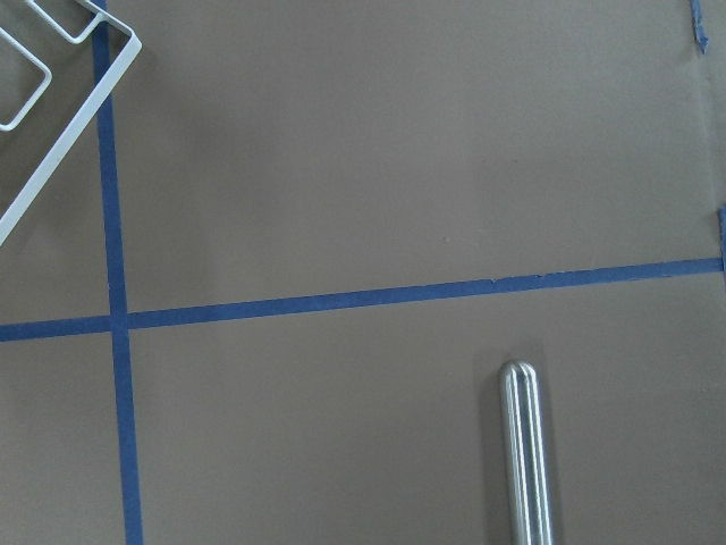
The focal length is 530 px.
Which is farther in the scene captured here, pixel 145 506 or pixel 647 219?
pixel 647 219

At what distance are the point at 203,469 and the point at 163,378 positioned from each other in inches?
2.34

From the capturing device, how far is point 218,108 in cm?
33.3

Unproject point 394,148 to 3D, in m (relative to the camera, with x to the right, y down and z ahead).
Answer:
(0.020, -0.082, 0.342)

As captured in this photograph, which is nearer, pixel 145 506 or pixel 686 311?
pixel 145 506

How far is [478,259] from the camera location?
342 mm

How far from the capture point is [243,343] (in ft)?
1.064

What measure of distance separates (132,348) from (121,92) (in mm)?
158

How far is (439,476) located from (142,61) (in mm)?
319

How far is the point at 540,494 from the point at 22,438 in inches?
12.42

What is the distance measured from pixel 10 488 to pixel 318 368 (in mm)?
191

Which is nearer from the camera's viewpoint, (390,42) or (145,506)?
(145,506)

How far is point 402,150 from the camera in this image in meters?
0.342

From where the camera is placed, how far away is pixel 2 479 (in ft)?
1.005

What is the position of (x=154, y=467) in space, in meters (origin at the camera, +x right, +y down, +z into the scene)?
(-0.124, 0.114, 0.314)

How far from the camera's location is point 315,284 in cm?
33.1

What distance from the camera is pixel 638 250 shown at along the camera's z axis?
1.156 feet

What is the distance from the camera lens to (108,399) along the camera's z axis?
315 mm

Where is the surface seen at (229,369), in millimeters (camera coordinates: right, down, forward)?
(-82, 57, 322)

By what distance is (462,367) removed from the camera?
0.336 m

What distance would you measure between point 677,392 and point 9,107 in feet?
1.512
